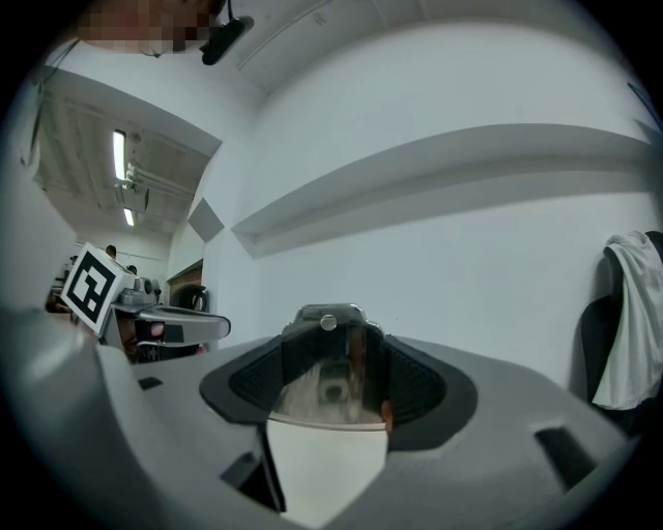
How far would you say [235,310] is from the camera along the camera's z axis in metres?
0.74

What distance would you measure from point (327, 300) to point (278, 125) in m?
1.03

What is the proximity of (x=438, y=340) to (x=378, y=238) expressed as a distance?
0.36 meters

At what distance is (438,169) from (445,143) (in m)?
0.11

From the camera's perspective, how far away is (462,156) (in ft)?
1.11

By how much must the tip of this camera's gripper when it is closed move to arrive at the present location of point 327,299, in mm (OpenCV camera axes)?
(-10, 88, 465)

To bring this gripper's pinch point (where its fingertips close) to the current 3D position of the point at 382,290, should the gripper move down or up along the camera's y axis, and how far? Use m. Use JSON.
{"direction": "down", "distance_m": 0.037}

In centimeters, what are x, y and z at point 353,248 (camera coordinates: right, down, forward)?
(7.5, -4.5, 54.8)

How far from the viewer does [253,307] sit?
0.81 meters

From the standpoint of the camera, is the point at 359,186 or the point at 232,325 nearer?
the point at 359,186

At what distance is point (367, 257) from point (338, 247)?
0.12 m

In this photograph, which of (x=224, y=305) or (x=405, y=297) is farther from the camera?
(x=224, y=305)

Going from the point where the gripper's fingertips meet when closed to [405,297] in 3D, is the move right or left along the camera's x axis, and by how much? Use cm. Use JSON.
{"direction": "right", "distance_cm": 22.4}

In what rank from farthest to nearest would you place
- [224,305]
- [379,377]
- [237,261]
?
[237,261] > [224,305] > [379,377]

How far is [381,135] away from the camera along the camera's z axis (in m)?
0.37

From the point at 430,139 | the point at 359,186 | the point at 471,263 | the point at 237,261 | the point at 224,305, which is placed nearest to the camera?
the point at 430,139

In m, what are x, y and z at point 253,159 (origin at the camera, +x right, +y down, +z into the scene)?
(-0.486, -0.626, 0.802)

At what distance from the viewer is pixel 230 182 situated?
80.0 centimetres

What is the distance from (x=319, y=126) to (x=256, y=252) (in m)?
0.72

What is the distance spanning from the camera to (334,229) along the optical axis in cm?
60.5

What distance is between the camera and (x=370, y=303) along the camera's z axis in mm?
487

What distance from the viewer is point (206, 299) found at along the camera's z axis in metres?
0.76

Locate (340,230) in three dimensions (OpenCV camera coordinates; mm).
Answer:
(30, -120, 590)

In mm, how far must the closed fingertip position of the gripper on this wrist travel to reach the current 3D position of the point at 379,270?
415

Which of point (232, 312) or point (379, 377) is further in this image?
point (232, 312)

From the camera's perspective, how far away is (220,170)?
74.6 centimetres

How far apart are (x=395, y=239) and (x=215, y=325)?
0.49 meters
